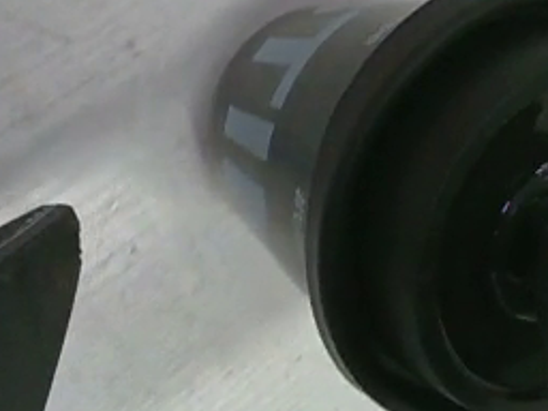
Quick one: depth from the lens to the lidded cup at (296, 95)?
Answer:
roughly 0.170 m
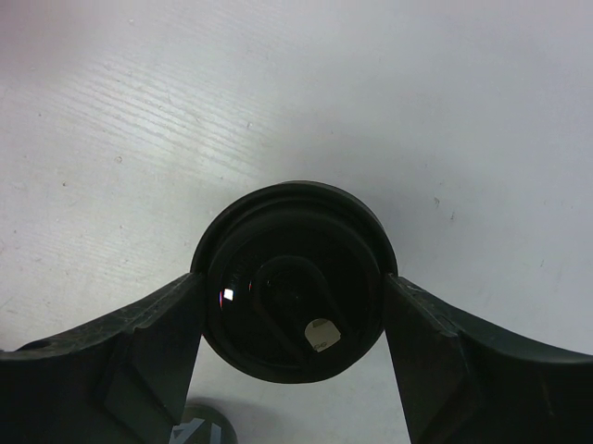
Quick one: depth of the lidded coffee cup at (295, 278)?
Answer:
roughly 0.145 m
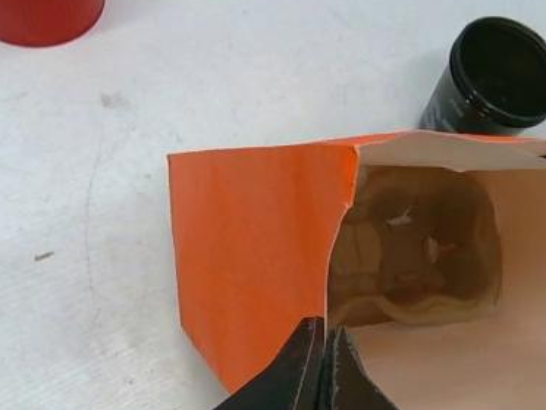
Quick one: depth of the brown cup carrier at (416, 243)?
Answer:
roughly 0.421 m
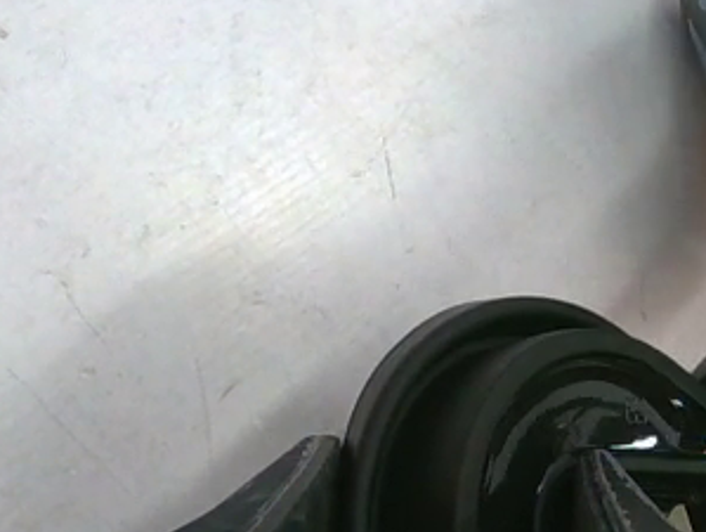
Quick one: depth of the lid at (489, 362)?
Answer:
roughly 0.149 m
